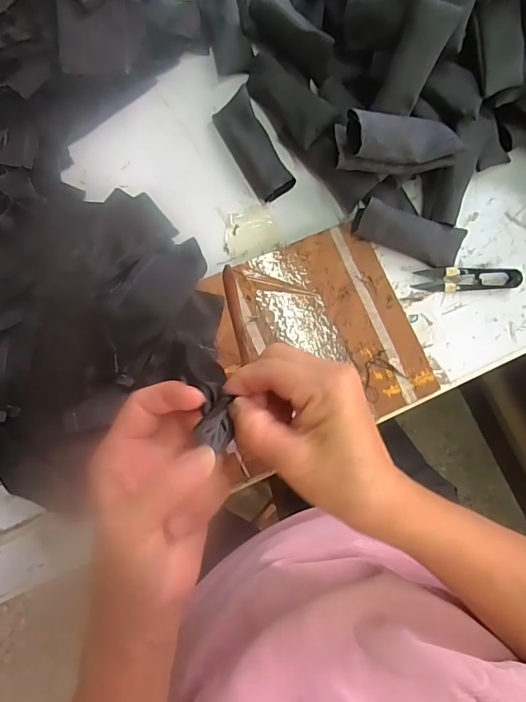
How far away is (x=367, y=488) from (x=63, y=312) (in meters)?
0.27

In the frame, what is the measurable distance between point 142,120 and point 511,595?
49.1 centimetres

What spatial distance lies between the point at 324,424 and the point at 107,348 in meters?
0.21

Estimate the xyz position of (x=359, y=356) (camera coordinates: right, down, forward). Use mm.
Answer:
(86, 5, 392)

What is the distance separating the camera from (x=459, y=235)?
16.30 inches

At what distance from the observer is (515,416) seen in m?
0.98

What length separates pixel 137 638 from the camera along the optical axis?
215mm

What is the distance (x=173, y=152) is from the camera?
0.43 meters

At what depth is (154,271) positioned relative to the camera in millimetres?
376

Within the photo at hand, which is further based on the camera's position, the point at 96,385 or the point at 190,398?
the point at 96,385

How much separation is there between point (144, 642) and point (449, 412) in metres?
1.06

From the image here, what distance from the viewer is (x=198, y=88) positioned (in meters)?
0.45

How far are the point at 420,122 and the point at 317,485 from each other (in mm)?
323

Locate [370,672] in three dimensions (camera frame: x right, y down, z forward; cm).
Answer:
(5.7, 17.0, 23.2)

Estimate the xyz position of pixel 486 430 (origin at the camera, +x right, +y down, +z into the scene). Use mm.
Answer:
(562, 199, 1097)

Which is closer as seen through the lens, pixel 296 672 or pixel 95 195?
pixel 296 672

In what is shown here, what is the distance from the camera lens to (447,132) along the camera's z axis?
380 mm

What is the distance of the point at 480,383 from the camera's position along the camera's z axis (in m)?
1.04

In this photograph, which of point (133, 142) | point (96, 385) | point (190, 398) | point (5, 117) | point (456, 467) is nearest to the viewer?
point (190, 398)

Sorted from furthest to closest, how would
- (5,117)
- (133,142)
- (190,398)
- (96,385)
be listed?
1. (133,142)
2. (5,117)
3. (96,385)
4. (190,398)

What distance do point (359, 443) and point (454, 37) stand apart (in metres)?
0.34

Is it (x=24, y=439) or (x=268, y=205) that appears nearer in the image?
(x=24, y=439)

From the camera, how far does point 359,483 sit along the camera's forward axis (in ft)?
0.72
